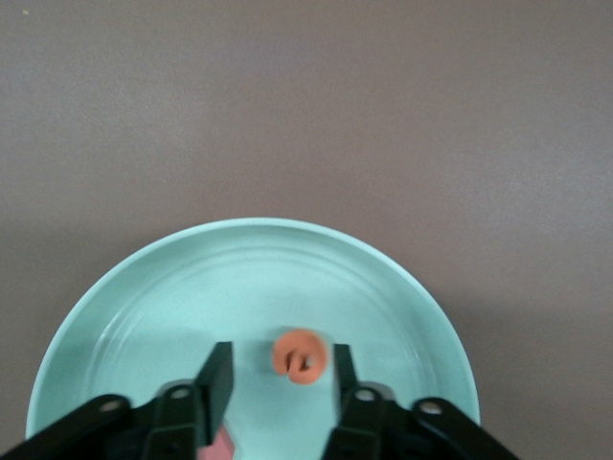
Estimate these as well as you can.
Quick sanity check: the surface at column 407, row 371 more than 0.1 metres out from the camera? (yes/no) Answer: Yes.
How far is the green plate at column 260, row 241 from me, looking through this camera (m)? Digits only. Answer: 0.170
From this vantage point, how far off is the surface at column 310, row 103 (m)? Digits only. Answer: 0.182
is the surface at column 135, row 428 further away than 0.2 metres from cam
(yes/no) Answer: No.
